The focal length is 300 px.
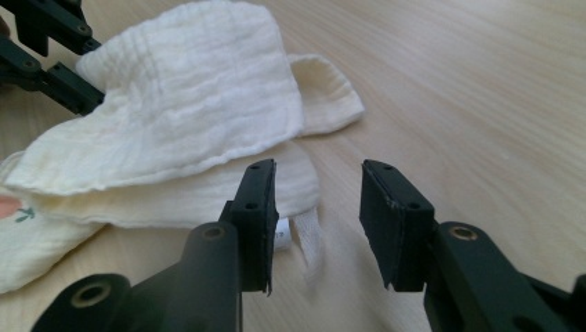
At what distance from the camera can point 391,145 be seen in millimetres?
155

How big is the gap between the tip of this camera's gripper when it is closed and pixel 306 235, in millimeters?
33

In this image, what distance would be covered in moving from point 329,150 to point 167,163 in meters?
0.080

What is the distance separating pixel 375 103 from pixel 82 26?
182mm

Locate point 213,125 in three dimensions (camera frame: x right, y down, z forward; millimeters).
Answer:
(-35, -18, 134)

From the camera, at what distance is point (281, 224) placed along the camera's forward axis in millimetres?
133

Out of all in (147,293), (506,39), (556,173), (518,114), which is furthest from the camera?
(506,39)

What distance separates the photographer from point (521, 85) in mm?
167

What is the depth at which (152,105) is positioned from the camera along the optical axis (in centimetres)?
14.2

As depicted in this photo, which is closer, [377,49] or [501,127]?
[501,127]

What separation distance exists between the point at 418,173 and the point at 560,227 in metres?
0.058

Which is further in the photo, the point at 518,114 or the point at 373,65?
the point at 373,65

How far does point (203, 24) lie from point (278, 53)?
44mm

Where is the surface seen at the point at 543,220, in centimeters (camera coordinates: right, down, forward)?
(10.5, 2.3, 12.4)

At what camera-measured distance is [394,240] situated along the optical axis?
0.074 metres

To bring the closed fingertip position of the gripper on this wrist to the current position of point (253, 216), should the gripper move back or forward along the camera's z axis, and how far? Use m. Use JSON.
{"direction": "back", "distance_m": 0.041}

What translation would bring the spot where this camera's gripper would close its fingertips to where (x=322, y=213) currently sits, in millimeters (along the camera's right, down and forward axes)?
(5, 16, 27)

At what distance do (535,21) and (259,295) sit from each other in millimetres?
238

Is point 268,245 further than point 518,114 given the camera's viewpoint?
No

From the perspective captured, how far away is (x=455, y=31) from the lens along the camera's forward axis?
201 millimetres

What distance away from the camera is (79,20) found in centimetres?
18.2

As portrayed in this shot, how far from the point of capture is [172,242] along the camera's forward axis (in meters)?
0.134

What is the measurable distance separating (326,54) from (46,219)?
0.606 feet

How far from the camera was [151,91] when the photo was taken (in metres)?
0.145

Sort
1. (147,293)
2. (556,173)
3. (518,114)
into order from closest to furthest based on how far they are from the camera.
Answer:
(147,293)
(556,173)
(518,114)

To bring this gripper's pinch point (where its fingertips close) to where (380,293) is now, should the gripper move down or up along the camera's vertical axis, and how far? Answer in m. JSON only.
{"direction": "down", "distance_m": 0.044}

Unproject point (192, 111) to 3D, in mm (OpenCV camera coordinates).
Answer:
(-48, -26, 144)
